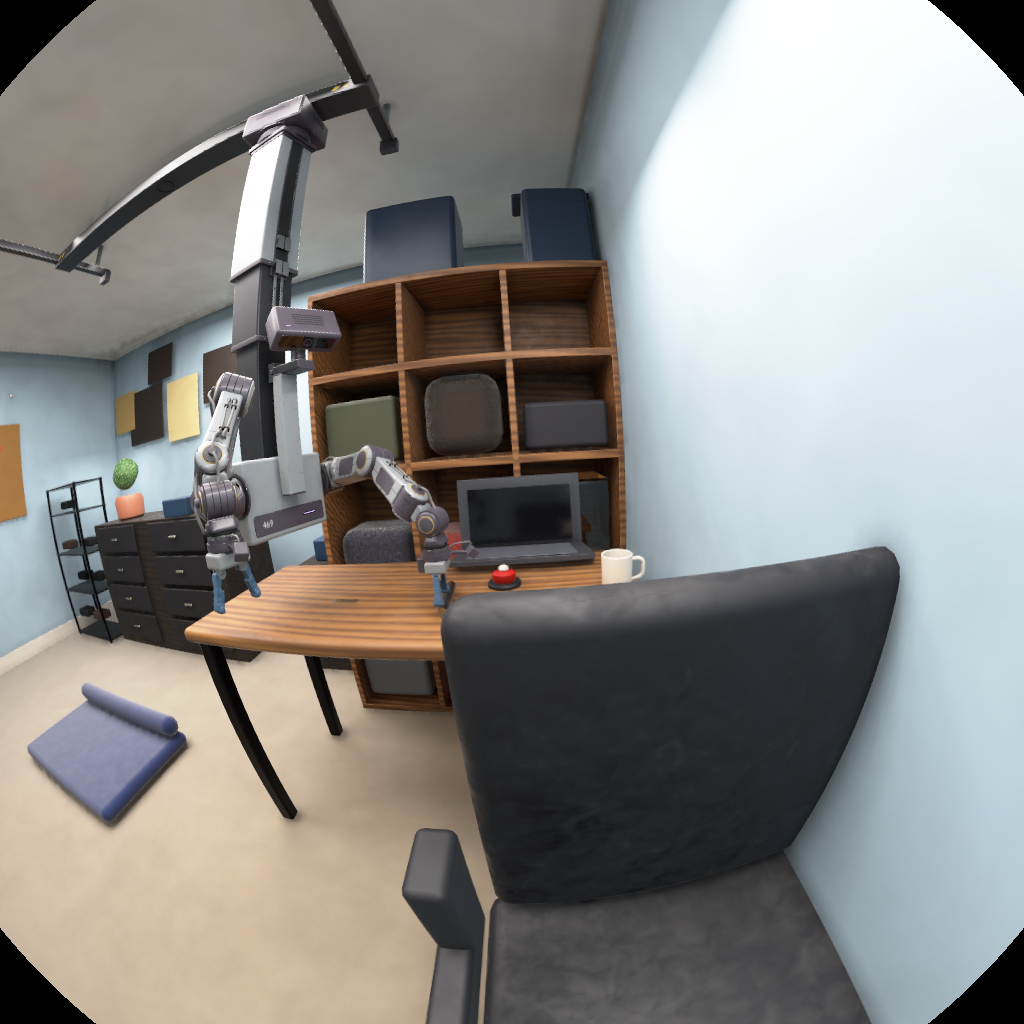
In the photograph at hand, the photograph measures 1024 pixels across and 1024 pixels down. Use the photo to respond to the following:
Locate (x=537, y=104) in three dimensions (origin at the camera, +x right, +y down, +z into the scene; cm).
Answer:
(10.3, -165.4, 100.3)

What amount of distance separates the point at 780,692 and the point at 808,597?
97 mm

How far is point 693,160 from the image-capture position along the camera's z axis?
1.660 ft

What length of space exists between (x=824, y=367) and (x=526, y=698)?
1.646ft

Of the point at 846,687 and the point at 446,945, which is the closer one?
the point at 446,945

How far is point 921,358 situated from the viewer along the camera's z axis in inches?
8.24

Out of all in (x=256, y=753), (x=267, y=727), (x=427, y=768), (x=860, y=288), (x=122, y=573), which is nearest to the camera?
(x=860, y=288)

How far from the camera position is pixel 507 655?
0.918ft

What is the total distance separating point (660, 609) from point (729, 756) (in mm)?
201

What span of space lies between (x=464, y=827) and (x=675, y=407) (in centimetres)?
138.8

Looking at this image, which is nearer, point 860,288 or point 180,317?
point 860,288

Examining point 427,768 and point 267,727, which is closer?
point 427,768

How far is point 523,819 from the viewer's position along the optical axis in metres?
0.317

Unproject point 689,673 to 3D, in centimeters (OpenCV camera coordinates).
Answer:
(14.4, 13.1, 28.2)

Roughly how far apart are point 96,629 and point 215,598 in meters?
3.623

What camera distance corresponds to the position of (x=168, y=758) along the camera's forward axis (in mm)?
1021

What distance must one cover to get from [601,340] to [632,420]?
435mm

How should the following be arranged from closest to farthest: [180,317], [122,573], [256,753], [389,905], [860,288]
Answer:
[860,288] → [389,905] → [256,753] → [122,573] → [180,317]

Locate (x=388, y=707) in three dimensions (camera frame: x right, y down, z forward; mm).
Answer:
(-575, 910, 1639)

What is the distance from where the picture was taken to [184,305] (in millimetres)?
2127

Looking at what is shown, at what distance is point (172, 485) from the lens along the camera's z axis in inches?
107.78

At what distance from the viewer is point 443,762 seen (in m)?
1.310

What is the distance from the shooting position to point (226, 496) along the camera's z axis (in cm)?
53.5
